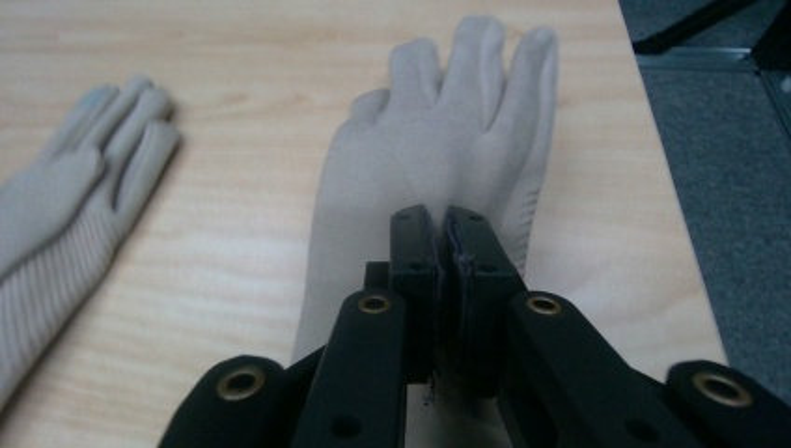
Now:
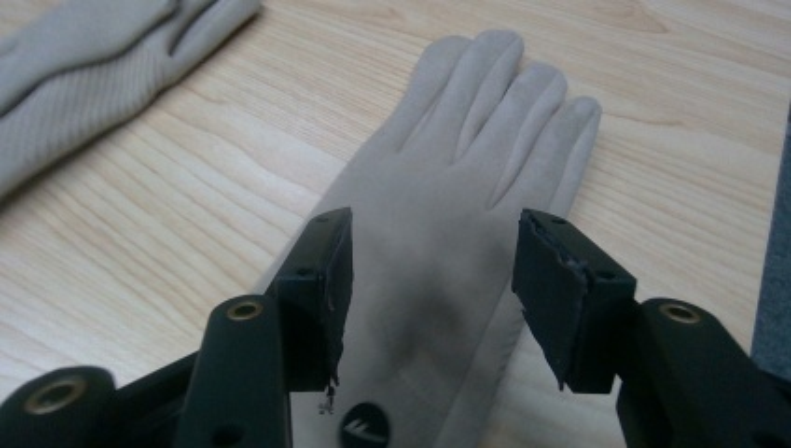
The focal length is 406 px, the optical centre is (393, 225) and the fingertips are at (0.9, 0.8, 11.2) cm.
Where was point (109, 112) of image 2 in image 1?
[76, 286]
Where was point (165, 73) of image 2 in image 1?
[116, 228]
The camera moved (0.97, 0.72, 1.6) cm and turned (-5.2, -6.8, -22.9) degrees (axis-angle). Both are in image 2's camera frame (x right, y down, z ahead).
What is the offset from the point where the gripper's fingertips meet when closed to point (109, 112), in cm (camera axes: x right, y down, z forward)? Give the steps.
In image 1: (76, 286)
Lens distortion: small
With the camera's turn undone = (76, 286) rotated by (5.2, 6.8, 22.9) degrees = (153, 137)
Parallax in x = 153 − 109 = 44 px
Pixels from centre = 153 − 393 = -240 px
Depth = (focal length × move right − pixels from centre × move ahead) / parallax = (406 × 0.97 − (-240) × 1.6) / 44 = (393.82 − (-384)) / 44 = 777.82 / 44 = 17.7 cm
Right of the camera = (x − centre x) × depth / focal length = (109 − 393) × 17.7 / 406 = -12.4 cm
Down from the camera = (y − centre y) × depth / focal length = (112 − 225) × 17.7 / 406 = -4.9 cm
From the fingertips = (right, down, depth) − fingertips = (-12.4, -4.9, 17.7) − (0.9, 0.8, 11.2) = (-13.3, -5.7, 6.5) cm
Between the fingers? no
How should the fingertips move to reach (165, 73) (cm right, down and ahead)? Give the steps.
In image 1: (116, 228)
Lens distortion: small
With the camera's turn undone = (116, 228) rotated by (5.2, 6.8, 22.9) degrees = (203, 100)
Parallax in x = 203 − 165 = 38 px
Pixels from centre = 203 − 393 = -190 px
Depth = (focal length × move right − pixels from centre × move ahead) / parallax = (406 × 0.97 − (-190) × 1.6) / 38 = (393.82 − (-304)) / 38 = 697.82 / 38 = 18.4 cm
Right of the camera ≈ -10.5 cm
Down from the camera ≈ -6.9 cm
From the fingertips = (right, down, depth) − fingertips = (-10.5, -6.9, 18.4) − (0.9, 0.8, 11.2) = (-11.4, -7.7, 7.2) cm
Between the fingers? no
